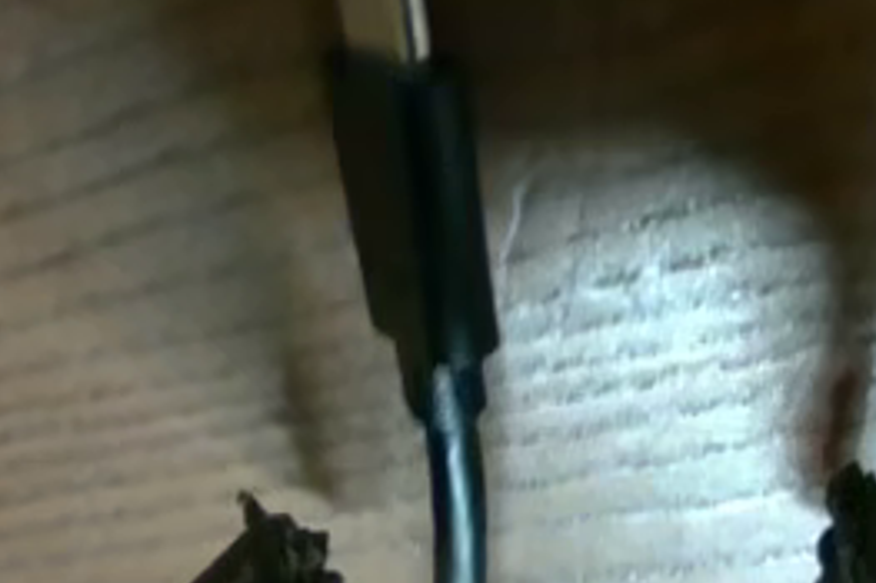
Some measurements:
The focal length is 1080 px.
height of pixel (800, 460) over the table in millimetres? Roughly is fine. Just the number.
0

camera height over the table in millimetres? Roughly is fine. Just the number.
73

